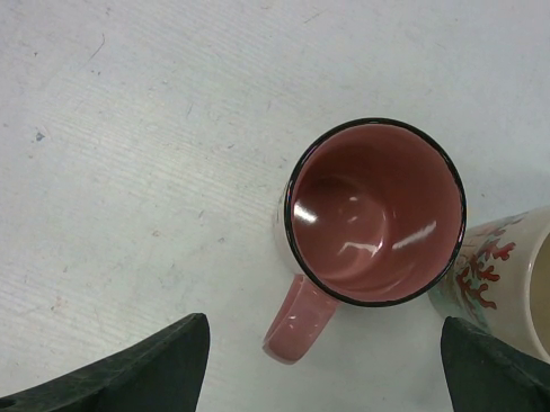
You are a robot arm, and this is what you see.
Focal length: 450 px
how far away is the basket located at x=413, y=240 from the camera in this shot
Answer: I can't find the basket in this picture.
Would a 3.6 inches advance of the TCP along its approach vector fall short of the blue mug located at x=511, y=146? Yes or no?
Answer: I don't see the blue mug anywhere in the frame.
